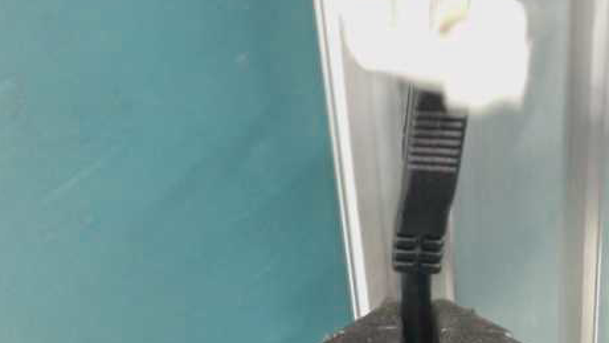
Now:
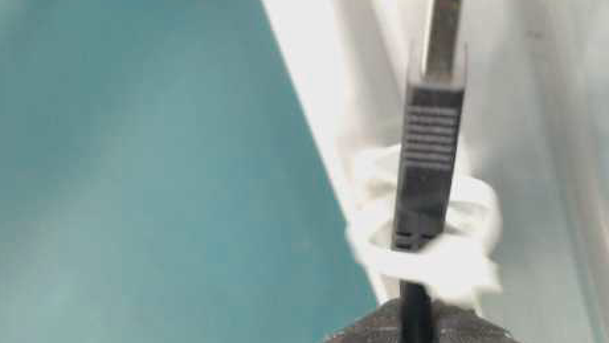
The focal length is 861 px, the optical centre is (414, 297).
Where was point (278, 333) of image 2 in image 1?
[209, 133]
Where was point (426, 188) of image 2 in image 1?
moved
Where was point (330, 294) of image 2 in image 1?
[285, 99]
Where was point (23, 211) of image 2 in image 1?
out of view
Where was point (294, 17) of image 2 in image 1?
out of view
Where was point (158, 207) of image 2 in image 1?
out of view
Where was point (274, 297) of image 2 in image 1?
[216, 87]
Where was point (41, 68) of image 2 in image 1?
out of view
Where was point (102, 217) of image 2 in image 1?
out of view
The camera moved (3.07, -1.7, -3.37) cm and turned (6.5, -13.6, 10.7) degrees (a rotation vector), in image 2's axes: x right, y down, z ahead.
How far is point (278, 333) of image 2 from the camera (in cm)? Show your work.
Same point in image 1: (209, 133)
Lens distortion: small
Without the rotation = (209, 133) rotated by (-6.5, 13.6, -10.7) degrees = (401, 256)
Shift in x = 401 - 278 = 123 px
Pixels from centre = 401 - 414 = -13 px
Depth = (focal length × move right - pixels from centre × move ahead) / shift = (861 × 3.07 - (-13) × (-3.37)) / 123 = (2643.27 - 43.81) / 123 = 2599.46 / 123 = 21.1 cm
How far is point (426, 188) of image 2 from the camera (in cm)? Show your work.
Same point in image 1: it moved, so can't triangulate
Depth ≈ 14.3 cm
